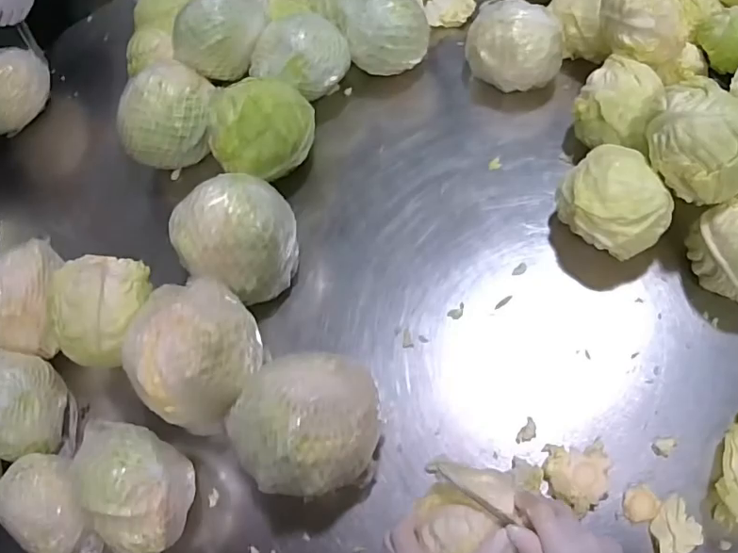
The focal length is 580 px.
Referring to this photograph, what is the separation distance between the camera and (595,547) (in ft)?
1.229

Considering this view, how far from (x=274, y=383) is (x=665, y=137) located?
42.8 centimetres

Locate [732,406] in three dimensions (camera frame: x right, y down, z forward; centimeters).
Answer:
(38.0, 12.8, 51.0)

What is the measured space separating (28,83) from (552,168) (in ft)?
2.706

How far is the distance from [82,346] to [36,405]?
0.091 m

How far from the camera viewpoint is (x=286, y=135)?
0.641m

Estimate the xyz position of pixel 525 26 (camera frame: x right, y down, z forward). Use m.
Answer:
(0.176, -0.307, 0.634)

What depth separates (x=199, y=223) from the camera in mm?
571

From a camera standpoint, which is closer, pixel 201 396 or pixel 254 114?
pixel 201 396

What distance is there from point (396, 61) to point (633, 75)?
29.5 cm

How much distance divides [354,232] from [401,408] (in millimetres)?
214

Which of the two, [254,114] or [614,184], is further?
[254,114]

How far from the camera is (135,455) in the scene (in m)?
0.489

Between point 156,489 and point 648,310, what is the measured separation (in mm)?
533

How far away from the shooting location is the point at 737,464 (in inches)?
18.56

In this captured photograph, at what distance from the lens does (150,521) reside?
0.481 metres

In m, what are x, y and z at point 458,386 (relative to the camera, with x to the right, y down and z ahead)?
(0.090, 0.111, 0.574)

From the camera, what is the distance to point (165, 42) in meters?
0.740

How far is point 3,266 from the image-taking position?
1.911 feet

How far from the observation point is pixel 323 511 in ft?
1.794
